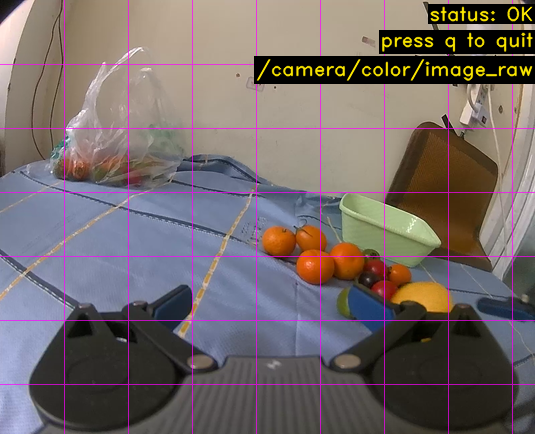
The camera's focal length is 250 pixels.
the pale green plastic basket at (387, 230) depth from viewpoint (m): 0.317
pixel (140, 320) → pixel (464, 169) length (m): 0.682
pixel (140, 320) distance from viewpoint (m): 0.073
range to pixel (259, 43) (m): 0.386
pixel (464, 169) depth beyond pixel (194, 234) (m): 0.206
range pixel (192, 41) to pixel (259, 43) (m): 0.137
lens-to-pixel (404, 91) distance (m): 0.425
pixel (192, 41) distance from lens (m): 0.373
